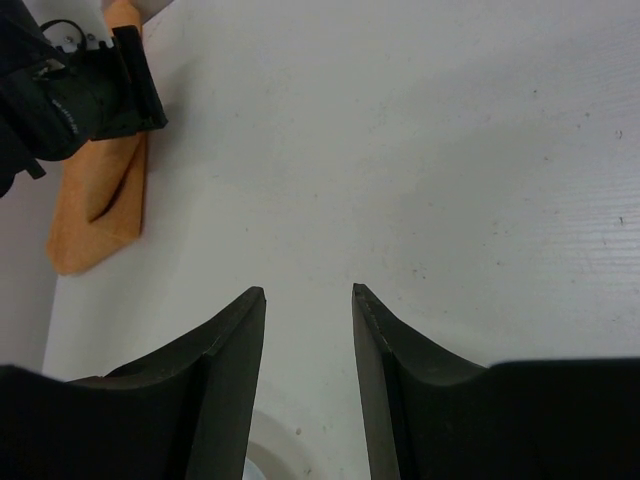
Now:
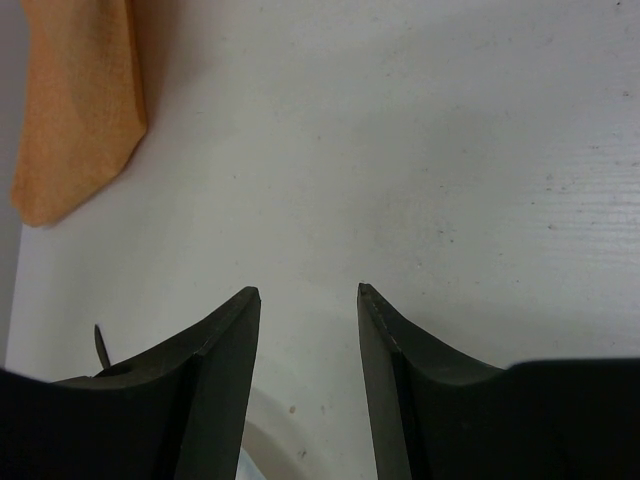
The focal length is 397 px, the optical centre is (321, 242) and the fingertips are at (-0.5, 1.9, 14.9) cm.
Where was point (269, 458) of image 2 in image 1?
[277, 476]
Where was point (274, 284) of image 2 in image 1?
[281, 315]
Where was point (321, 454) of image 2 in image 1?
[324, 471]
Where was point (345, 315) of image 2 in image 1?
[341, 346]
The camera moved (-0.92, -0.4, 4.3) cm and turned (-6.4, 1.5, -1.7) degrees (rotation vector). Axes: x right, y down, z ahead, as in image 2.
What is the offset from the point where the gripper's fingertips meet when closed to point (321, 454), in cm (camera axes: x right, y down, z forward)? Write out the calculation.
Same point in image 1: (324, 471)
Lens distortion: small
With the camera's turn undone = (324, 471) rotated by (6.4, -1.5, 1.7) degrees = (308, 415)
Shift in y = 415 - 454 = -39 px
Pixels from centre = 415 - 242 = 173 px
Depth = (focal length * move down - pixels from centre * move ahead) / shift = (397 * (-0.4) - 173 * 4.3) / (-39) = (-158.8 - 743.9) / (-39) = -902.7 / (-39) = 23.1 cm
Right of the camera = (x - centre x) * depth / focal length = (321 - 321) * 23.1 / 397 = 0.0 cm
Down from the camera = (y - centre y) * depth / focal length = (454 - 242) * 23.1 / 397 = 12.3 cm
Offset = (right, down, depth) - fingertips = (0.0, 12.3, 23.1) - (-0.5, 1.9, 14.9) = (0.5, 10.4, 8.2) cm
If I closed now, would that point be between the fingertips? no
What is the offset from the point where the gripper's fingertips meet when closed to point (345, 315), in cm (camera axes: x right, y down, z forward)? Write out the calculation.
Same point in image 1: (341, 346)
Lens distortion: small
With the camera's turn undone = (341, 346) rotated by (6.4, -1.5, 1.7) degrees = (328, 300)
Shift in x = 328 - 345 = -17 px
Pixels from centre = 328 - 321 = 7 px
Depth = (focal length * move right - pixels from centre * move ahead) / shift = (397 * (-0.92) - 7 * 4.3) / (-17) = (-365.24 - 30.1) / (-17) = -395.34 / (-17) = 23.3 cm
Right of the camera = (x - centre x) * depth / focal length = (345 - 321) * 23.3 / 397 = 1.4 cm
Down from the camera = (y - centre y) * depth / focal length = (315 - 242) * 23.3 / 397 = 4.3 cm
Offset = (right, down, depth) - fingertips = (1.4, 4.3, 23.3) - (-0.5, 1.9, 14.9) = (1.9, 2.4, 8.4) cm
If I closed now, would that point be between the fingertips? no
